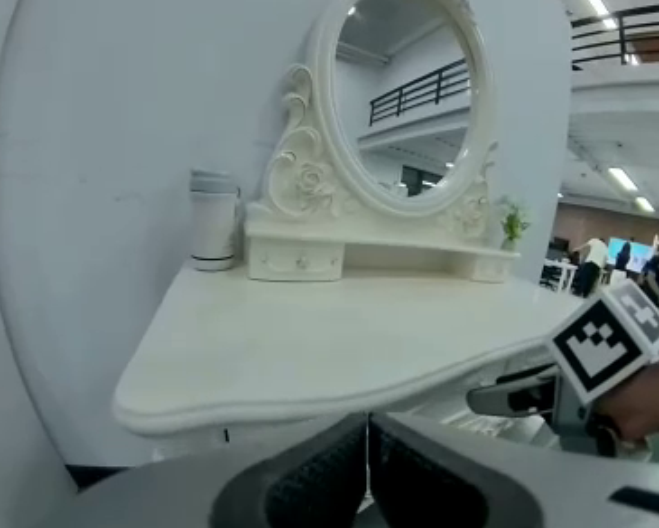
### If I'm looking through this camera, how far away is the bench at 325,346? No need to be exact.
~30 centimeters

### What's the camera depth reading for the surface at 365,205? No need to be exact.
~63 centimeters

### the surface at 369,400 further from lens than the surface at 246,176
No

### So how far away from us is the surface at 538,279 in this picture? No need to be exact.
~106 centimeters

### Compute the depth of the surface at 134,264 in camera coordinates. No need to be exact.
~53 centimeters

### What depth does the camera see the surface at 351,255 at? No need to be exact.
~61 centimeters

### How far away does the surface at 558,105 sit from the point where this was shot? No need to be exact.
~85 centimeters

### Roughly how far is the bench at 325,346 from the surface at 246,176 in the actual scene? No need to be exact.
~43 centimeters

